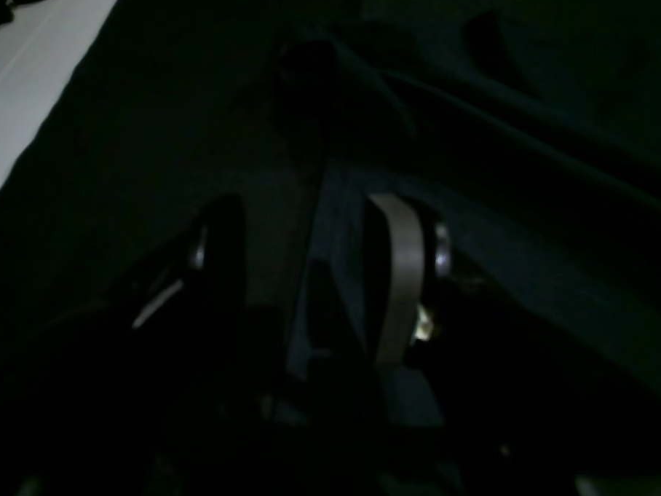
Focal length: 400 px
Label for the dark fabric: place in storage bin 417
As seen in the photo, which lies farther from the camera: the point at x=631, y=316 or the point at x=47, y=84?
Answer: point at x=47, y=84
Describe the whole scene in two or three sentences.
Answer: The photo is very dim and shows dark fabric with some folds and creases near the top. Black gripper parts fill the lower part of the view, with a few lighter highlights on them. A pale surface shows in the top left corner.
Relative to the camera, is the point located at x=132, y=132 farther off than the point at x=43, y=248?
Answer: yes
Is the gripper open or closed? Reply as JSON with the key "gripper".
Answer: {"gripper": "open"}
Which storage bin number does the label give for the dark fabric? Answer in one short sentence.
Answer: The label gives storage bin 417.
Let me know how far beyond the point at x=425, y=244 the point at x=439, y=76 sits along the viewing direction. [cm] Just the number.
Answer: 13.4
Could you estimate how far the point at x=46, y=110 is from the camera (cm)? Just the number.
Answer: 24.7
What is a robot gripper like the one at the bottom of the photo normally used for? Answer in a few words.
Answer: Grasping and holding objects
